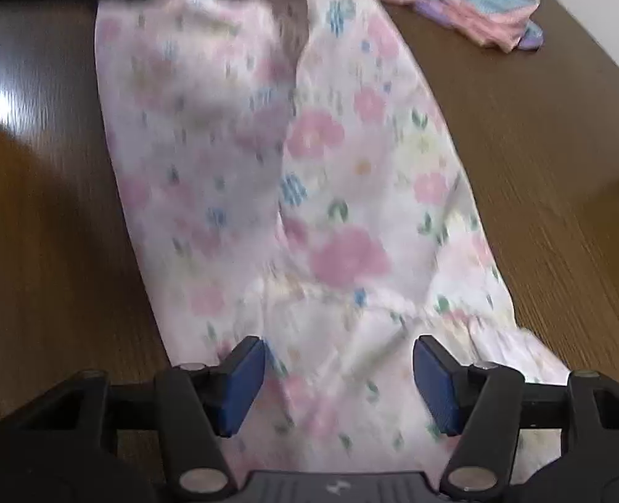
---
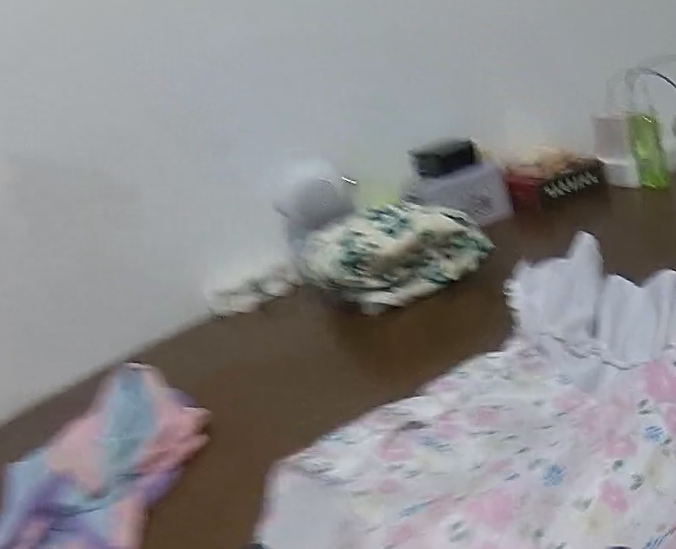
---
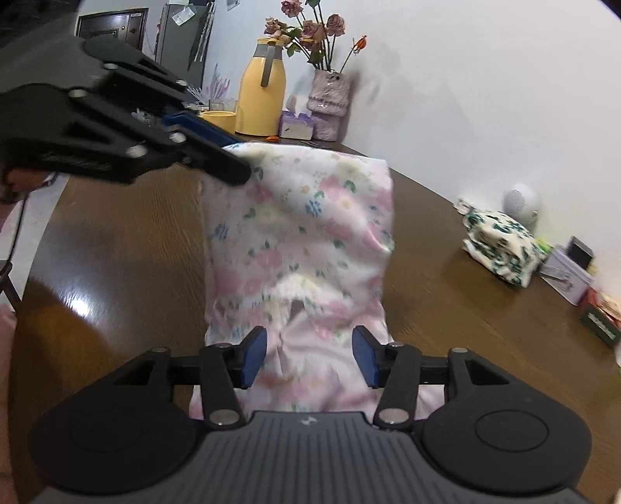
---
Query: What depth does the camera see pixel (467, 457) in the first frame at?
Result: Around 60 millimetres.
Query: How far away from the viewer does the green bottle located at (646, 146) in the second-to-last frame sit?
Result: That's 663 millimetres.
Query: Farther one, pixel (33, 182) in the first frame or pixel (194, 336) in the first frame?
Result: Pixel (33, 182) in the first frame.
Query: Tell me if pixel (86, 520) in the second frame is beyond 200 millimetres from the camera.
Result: yes
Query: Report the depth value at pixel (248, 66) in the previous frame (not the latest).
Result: Approximately 698 millimetres.
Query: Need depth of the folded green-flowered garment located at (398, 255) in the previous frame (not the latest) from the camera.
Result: The folded green-flowered garment located at (398, 255) in the previous frame (not the latest) sits about 539 millimetres away.
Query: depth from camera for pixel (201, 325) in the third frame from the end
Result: Its depth is about 170 millimetres.
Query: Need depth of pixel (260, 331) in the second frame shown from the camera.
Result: Around 626 millimetres.
